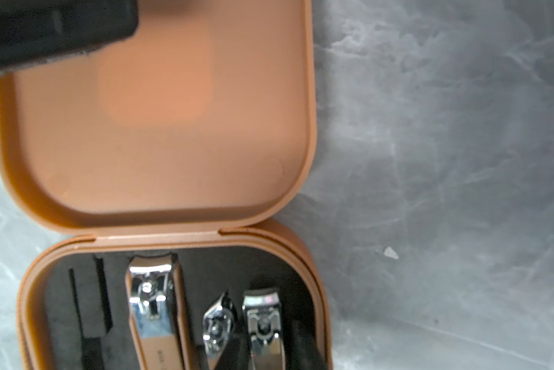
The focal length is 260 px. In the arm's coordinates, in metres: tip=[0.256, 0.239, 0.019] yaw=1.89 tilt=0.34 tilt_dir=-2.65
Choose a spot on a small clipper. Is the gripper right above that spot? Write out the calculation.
Small clipper: at (265, 361)
Spot straight below the gripper: (259, 337)
Error right in the image ≈ 0.003 m
Error up in the image ≈ -0.003 m
Image right, in the arm's axes = (cos(yaw), sin(yaw)) = (cos(1.89), sin(1.89)) = (-0.314, 0.949)
Image up, in the arm's axes = (-sin(yaw), cos(yaw)) = (-0.949, -0.314)
Move = error right × image right + error up × image up = 0.003 × (-0.314, 0.949) + (-0.003) × (-0.949, -0.314) = (0.002, 0.004) m
Goal = tip + move = (0.256, 0.239) + (0.002, 0.004) = (0.258, 0.243) m
Distance to move = √(0.002² + 0.004²) = 0.004 m
Lined up (within 0.02 m)? 0.004 < 0.02, so yes
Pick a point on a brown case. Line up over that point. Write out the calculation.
Brown case: at (162, 157)
Spot straight below the gripper: (259, 337)
Error right in the image ≈ -0.035 m
Error up in the image ≈ 0.062 m
Image right, in the arm's axes = (cos(yaw), sin(yaw)) = (cos(1.89), sin(1.89)) = (-0.314, 0.949)
Image up, in the arm's axes = (-sin(yaw), cos(yaw)) = (-0.949, -0.314)
Move = error right × image right + error up × image up = -0.035 × (-0.314, 0.949) + 0.062 × (-0.949, -0.314) = (-0.048, -0.053) m
Goal = tip + move = (0.256, 0.239) + (-0.048, -0.053) = (0.208, 0.186) m
Distance to move = √((-0.048)² + (-0.053)²) = 0.072 m
Already lined up (within 0.02 m)? 0.072 ≥ 0.02, so no
